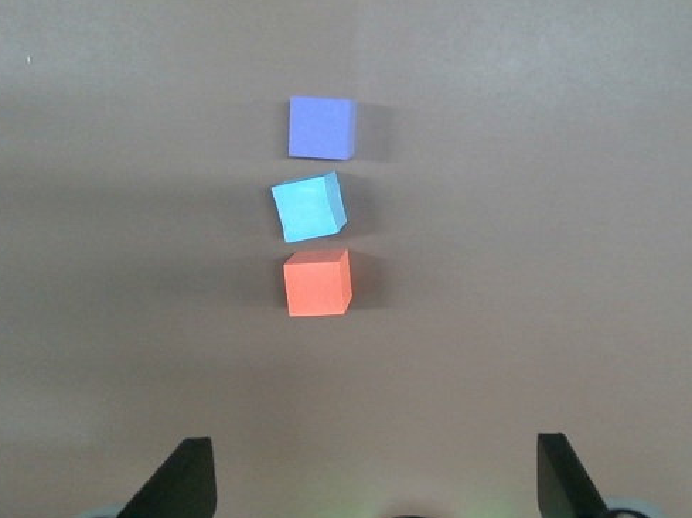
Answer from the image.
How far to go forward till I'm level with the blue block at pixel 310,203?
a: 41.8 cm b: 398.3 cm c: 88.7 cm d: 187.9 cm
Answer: a
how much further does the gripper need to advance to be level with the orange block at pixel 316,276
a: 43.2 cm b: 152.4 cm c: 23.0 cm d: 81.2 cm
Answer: a
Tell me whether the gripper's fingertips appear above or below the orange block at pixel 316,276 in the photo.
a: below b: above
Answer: a
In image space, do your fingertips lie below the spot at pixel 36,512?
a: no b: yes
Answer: a
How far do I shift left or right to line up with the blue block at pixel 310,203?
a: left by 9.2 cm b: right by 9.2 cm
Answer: a
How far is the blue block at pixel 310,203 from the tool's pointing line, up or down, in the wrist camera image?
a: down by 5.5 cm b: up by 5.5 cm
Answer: b
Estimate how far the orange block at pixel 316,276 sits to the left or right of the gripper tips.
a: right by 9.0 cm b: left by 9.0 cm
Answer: b
